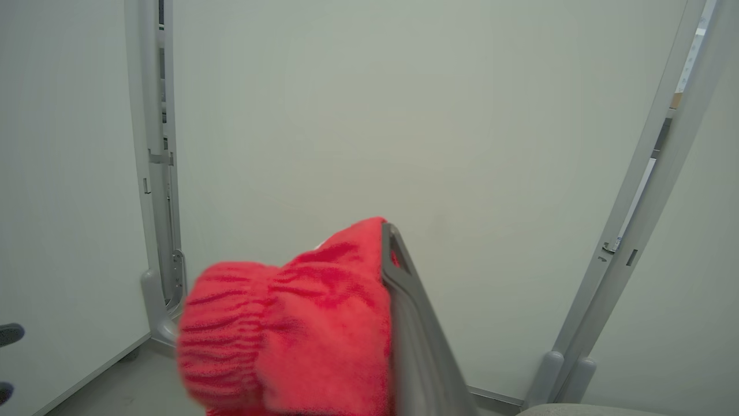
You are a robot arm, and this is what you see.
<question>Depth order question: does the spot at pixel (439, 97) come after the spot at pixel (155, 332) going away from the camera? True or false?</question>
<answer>false</answer>
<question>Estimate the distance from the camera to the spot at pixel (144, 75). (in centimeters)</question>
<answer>55.0</answer>
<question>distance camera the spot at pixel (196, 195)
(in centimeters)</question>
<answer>70.7</answer>
